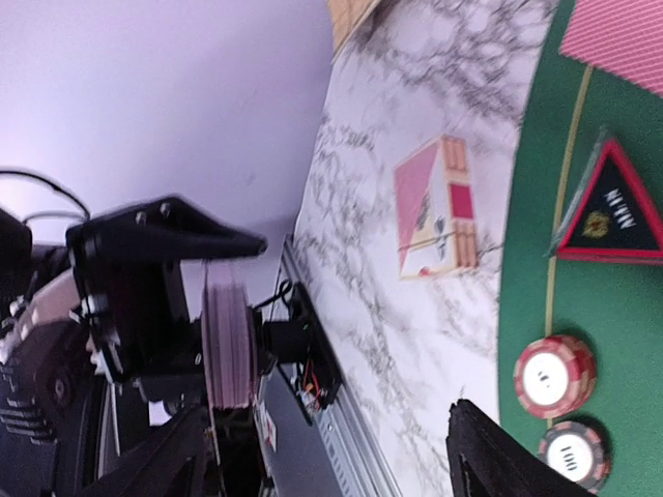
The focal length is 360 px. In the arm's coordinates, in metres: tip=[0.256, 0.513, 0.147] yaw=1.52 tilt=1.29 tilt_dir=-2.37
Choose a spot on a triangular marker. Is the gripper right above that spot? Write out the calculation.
Triangular marker: pixel (611, 225)
Spot straight below the gripper: (555, 377)
Gap right in the picture ≈ 0.036 m
Gap up in the picture ≈ 0.065 m
Picture right, in the arm's axes = (cos(yaw), sin(yaw)) = (cos(1.52), sin(1.52)) = (0.051, 0.999)
Picture up, in the arm's axes = (-sin(yaw), cos(yaw)) = (-0.999, 0.051)
Move = gap right × picture right + gap up × picture up = 0.036 × (0.051, 0.999) + 0.065 × (-0.999, 0.051) = (-0.063, 0.039) m
New position = tip + move = (0.256, 0.513) + (-0.063, 0.039) = (0.193, 0.552) m
Length of the move = √((-0.063)² + 0.039²) = 0.074 m
Lined up (within 0.02 m)? 0.074 ≥ 0.02, so no
